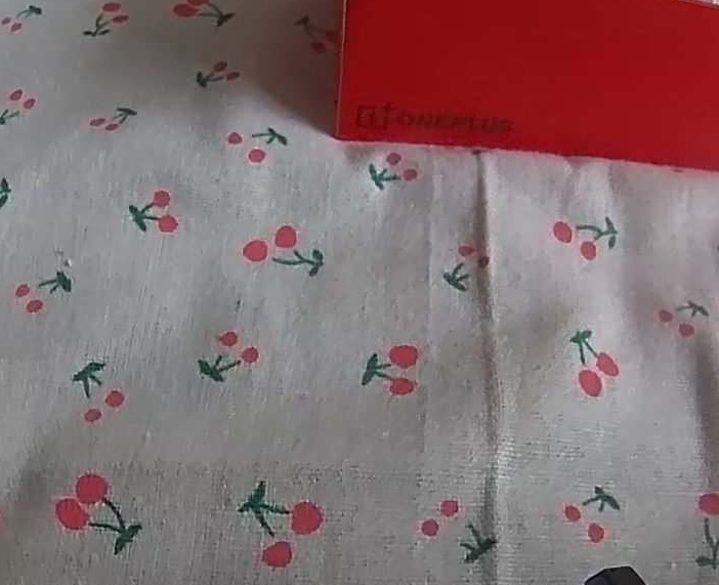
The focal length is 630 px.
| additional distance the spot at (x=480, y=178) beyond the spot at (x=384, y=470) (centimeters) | 4.5 |
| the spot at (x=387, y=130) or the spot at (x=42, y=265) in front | spot at (x=42, y=265) |
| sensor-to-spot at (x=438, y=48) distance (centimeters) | 17.4 |
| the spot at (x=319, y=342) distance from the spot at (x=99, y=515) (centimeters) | 6.0 |
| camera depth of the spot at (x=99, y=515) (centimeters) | 13.8 |
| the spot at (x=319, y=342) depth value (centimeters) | 16.5 |
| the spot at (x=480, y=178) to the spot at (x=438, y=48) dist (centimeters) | 3.6 |
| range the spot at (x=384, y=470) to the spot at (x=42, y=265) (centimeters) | 9.5 |
